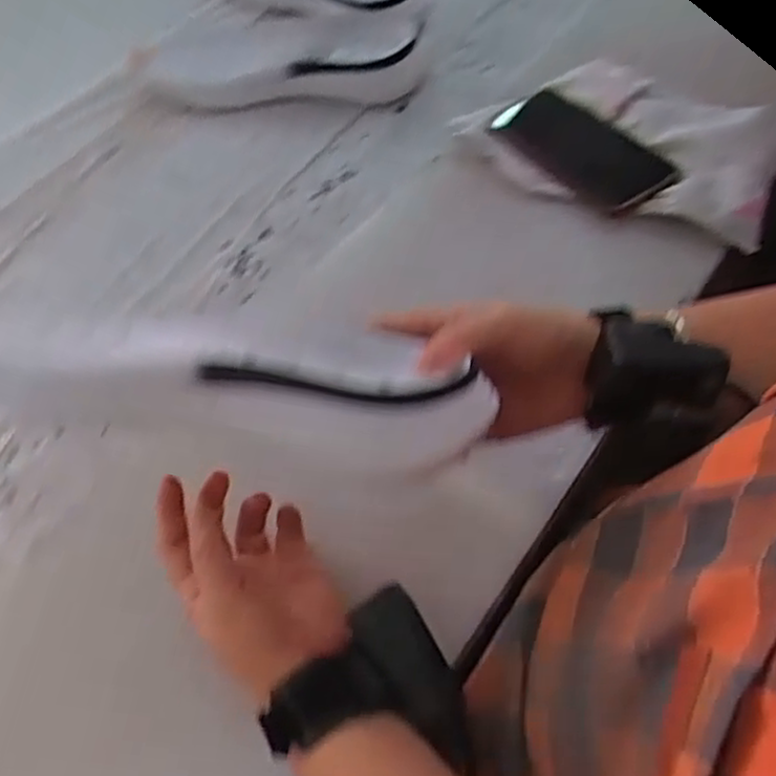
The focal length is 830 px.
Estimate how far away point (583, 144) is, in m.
0.67
